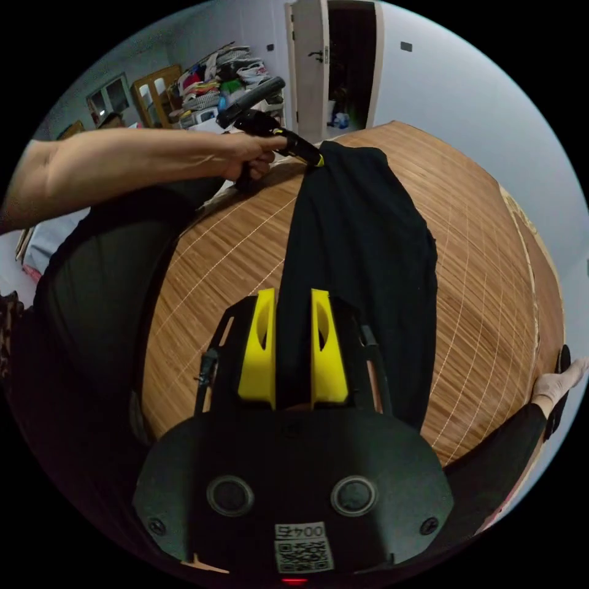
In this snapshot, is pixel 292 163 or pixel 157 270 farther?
pixel 292 163

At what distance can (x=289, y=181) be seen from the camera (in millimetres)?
492

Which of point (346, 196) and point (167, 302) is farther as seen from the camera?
point (346, 196)

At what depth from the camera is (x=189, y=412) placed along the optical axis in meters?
0.276

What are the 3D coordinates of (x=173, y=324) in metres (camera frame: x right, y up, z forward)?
(-0.286, -0.057, 0.338)

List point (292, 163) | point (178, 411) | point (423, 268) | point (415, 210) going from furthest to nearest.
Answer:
1. point (292, 163)
2. point (415, 210)
3. point (423, 268)
4. point (178, 411)

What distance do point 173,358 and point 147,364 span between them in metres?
0.099

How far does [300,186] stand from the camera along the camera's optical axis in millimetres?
475

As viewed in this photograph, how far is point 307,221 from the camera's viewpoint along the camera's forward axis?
16.23 inches

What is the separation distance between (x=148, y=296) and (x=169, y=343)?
0.158 metres

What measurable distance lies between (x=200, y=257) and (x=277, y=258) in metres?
0.202

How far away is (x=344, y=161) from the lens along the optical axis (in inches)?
19.84

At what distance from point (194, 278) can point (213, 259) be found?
64 millimetres

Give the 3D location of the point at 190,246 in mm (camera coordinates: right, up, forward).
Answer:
(-291, 146, 408)

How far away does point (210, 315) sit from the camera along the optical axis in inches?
13.45

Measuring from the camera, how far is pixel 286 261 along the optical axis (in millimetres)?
375

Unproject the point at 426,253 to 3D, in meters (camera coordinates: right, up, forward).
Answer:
(0.341, 0.120, 0.364)

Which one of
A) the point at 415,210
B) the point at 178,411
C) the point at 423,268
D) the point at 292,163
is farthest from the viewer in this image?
the point at 292,163

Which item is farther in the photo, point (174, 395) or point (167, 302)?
point (167, 302)

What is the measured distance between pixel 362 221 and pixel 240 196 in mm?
378

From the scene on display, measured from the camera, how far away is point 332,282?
0.352 metres

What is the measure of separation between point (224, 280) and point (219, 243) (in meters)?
0.116

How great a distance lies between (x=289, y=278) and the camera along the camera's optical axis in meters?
0.359
